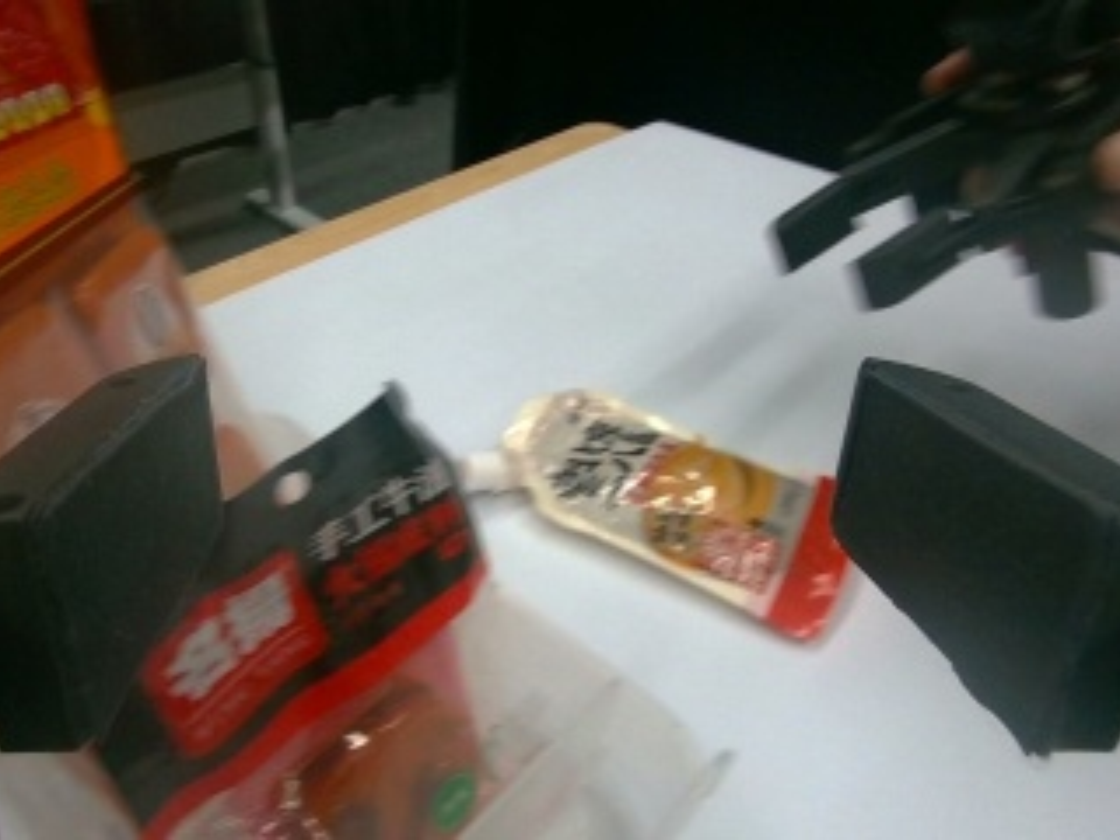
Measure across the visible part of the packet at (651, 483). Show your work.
Actual span ≈ 15.8 cm
Edge pixels: (517, 421), (841, 572)
Span in pixels = √((841 - 517)² + (572 - 421)²) = 357 px
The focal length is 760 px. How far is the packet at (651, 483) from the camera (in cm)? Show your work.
Depth = focal length · actual span / span in pixels = 760 · 15.8 / 357 = 33.6 cm
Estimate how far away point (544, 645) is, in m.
0.241
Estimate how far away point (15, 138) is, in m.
0.198
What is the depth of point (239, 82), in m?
1.780
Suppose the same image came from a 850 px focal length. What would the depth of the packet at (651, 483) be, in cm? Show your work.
Depth = focal length · actual span / span in pixels = 850 · 15.8 / 357 = 37.6 cm
